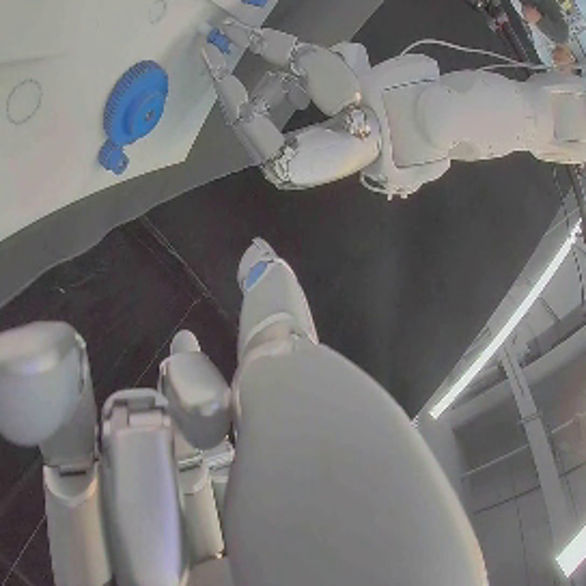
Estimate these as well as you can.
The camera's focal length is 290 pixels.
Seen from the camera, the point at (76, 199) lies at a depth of 21.3 centimeters.
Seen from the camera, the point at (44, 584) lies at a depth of 34.6 centimeters.
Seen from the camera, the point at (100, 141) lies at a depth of 20.1 centimeters.
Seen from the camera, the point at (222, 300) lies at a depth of 95.3 centimeters.
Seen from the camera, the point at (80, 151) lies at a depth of 18.7 centimeters.
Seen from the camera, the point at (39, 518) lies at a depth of 39.7 centimeters.
